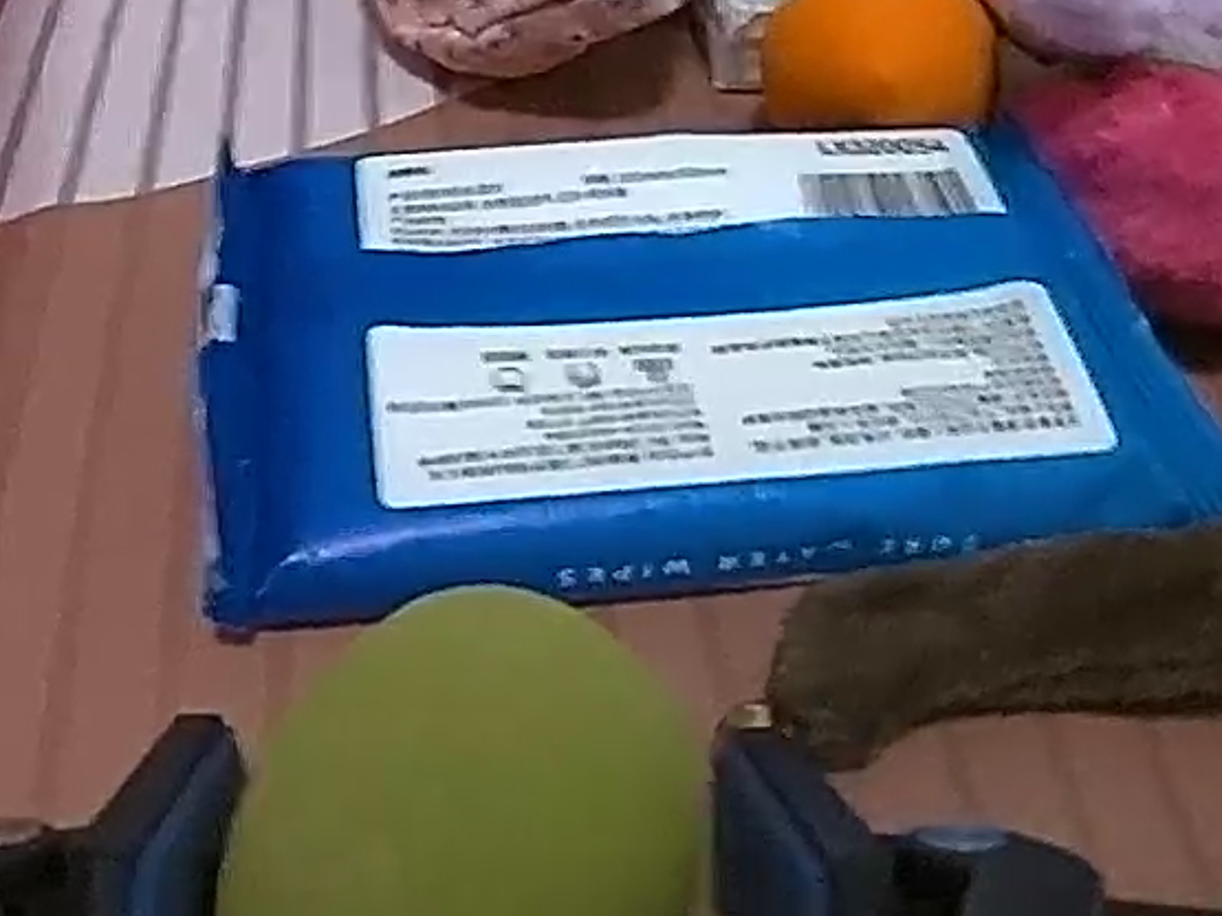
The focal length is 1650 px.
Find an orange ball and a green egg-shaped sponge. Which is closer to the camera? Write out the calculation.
Orange ball: at (879, 38), depth ≈ 24.1 cm
Green egg-shaped sponge: at (463, 853), depth ≈ 12.3 cm
Comparison: 12.3 < 24.1
Closer to the camera: green egg-shaped sponge
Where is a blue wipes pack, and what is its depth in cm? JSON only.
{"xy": [622, 366], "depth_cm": 20.3}
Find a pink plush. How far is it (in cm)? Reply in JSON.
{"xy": [1220, 188], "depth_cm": 21.5}
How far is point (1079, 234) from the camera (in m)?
0.225
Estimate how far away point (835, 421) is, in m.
0.195
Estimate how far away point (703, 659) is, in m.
0.184
